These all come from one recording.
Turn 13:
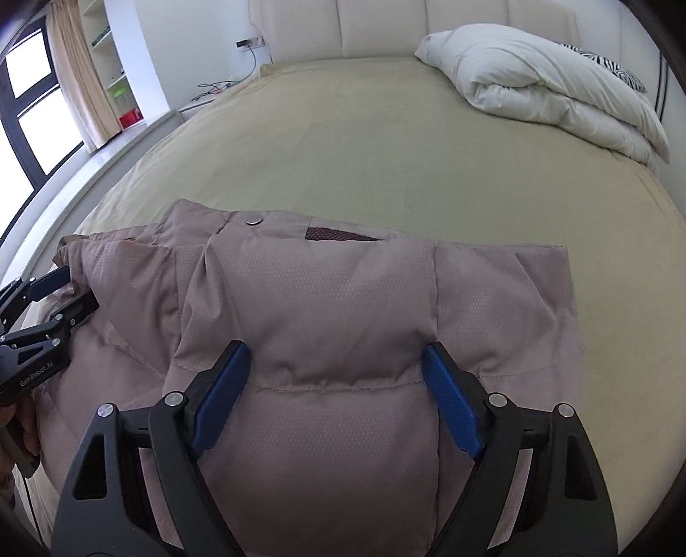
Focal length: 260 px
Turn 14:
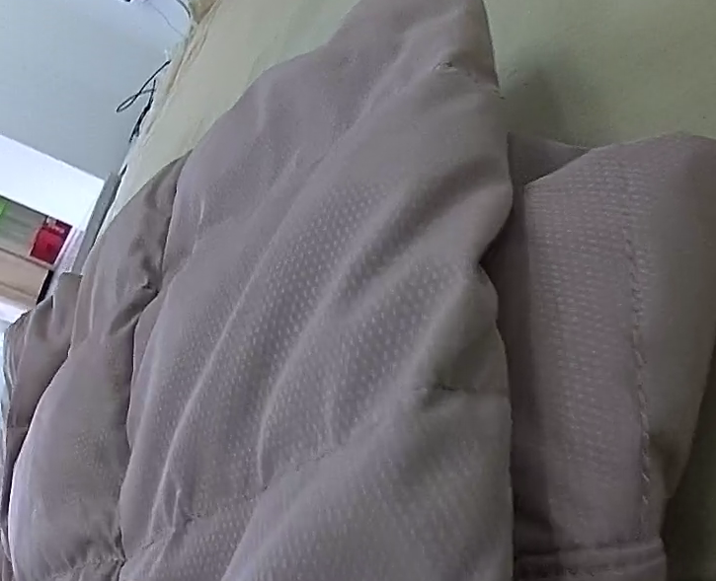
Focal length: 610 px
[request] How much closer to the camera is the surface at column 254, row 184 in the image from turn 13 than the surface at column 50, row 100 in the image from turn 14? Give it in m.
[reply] 1.573 metres
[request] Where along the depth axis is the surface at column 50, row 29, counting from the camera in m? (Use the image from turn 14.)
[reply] 1.854 metres
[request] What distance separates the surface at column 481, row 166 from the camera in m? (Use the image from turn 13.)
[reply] 0.342 metres
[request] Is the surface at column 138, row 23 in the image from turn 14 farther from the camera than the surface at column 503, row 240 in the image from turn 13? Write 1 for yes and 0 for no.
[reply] 1
